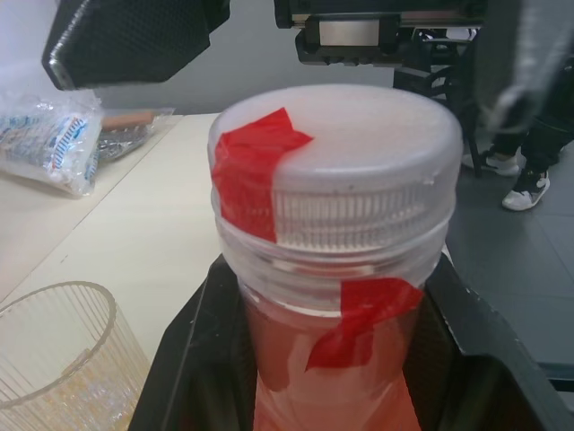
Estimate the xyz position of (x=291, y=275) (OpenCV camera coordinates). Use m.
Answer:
(0.001, 0.009, 0.053)

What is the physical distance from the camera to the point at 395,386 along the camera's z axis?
7.0cm

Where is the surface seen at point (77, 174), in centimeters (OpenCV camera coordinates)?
(-25.8, -5.2, 44.3)

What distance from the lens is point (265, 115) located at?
0.062 m

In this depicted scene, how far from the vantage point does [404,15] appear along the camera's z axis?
0.308 feet

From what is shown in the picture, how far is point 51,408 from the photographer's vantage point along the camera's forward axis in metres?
0.142

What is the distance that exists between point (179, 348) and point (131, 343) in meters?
0.144

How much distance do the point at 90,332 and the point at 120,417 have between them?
4.7 cm

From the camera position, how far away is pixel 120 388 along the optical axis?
168mm

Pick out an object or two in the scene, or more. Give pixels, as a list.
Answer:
- white cap (336, 162)

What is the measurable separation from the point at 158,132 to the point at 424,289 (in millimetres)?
610

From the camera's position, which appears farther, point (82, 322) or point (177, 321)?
point (82, 322)

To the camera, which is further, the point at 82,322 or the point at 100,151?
the point at 100,151

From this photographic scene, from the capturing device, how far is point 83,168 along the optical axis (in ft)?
1.480

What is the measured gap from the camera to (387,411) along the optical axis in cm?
7.3

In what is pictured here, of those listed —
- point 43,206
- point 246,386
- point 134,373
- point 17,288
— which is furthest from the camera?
point 43,206

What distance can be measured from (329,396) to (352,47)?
0.314 feet

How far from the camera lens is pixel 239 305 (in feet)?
0.203
